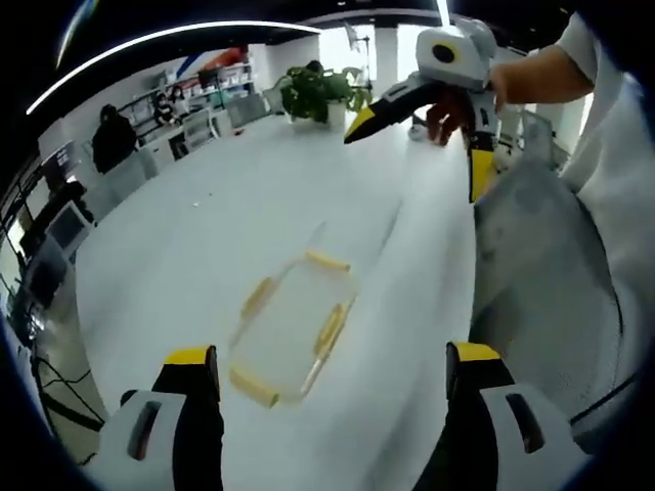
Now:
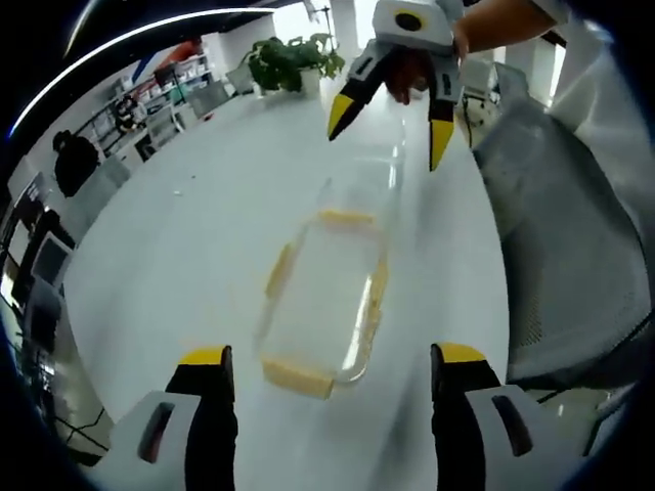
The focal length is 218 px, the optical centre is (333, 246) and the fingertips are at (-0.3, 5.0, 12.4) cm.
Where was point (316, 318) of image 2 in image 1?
[277, 343]
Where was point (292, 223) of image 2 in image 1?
[286, 254]
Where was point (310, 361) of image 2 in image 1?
[265, 375]
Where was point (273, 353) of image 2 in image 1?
[237, 363]
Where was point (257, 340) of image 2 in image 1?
[230, 348]
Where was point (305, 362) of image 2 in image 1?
[260, 375]
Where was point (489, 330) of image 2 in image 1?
[431, 378]
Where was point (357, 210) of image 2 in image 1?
[338, 258]
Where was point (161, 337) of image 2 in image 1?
[156, 328]
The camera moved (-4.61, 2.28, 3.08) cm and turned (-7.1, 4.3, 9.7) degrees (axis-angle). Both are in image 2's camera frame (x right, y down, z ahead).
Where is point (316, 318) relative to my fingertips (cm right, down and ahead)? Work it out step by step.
In image 1: (277, 343)
Lens distortion: too large to triangulate
Depth ≈ 20.1 cm
Right of the camera ≈ -1.6 cm
Down from the camera ≈ 7.0 cm
Offset = (right, down, depth) − fingertips = (-1.6, 7.0, 20.1) − (-0.3, 5.0, 12.4) = (-1.3, 2.0, 7.7) cm
Between the fingers? no
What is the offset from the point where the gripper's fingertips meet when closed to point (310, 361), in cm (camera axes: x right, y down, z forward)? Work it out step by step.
In image 1: (265, 375)
Lens distortion: too large to triangulate
Depth ≈ 17.6 cm
Right of the camera ≈ -2.0 cm
Down from the camera ≈ 10.3 cm
Offset = (right, down, depth) − fingertips = (-2.0, 10.3, 17.6) − (-0.3, 5.0, 12.4) = (-1.7, 5.3, 5.2) cm
Between the fingers? no
